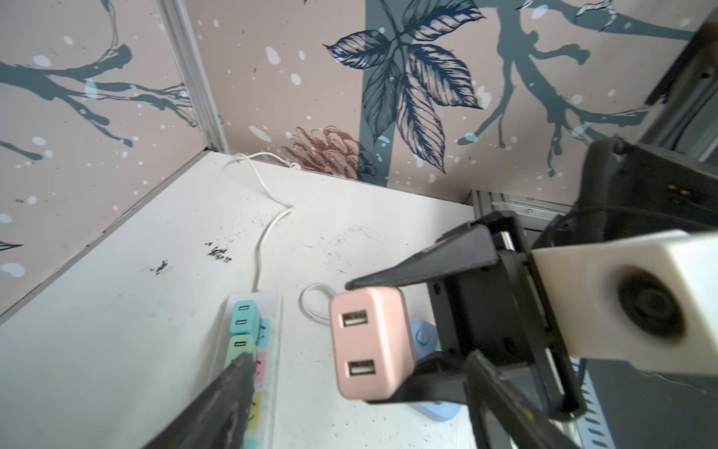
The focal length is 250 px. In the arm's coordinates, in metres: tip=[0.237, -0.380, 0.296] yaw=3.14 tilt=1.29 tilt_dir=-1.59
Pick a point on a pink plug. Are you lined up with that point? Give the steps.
Pink plug: at (371, 346)
Spot straight below the gripper: (353, 379)
Error right in the image ≈ 0.007 m
Error up in the image ≈ 0.008 m
Image right, in the arm's axes = (cos(yaw), sin(yaw)) = (cos(3.14), sin(3.14)) = (-1.000, 0.002)
Image up, in the arm's axes = (-sin(yaw), cos(yaw)) = (-0.002, -1.000)
Move = error right × image right + error up × image up = 0.007 × (-1.000, 0.002) + 0.008 × (-0.002, -1.000) = (-0.007, -0.008) m
Goal = tip + move = (0.237, -0.380) + (-0.007, -0.008) = (0.230, -0.388) m
Distance to move = √((-0.007)² + (-0.008)²) = 0.011 m
Lined up (within 0.02 m)? 0.011 < 0.02, so yes
